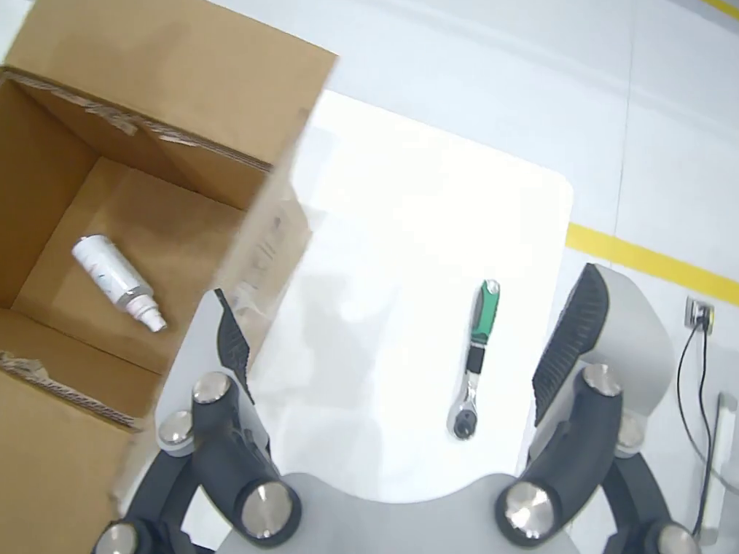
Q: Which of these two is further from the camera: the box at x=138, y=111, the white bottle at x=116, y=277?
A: white bottle
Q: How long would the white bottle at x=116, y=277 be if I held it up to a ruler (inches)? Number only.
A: 5.4
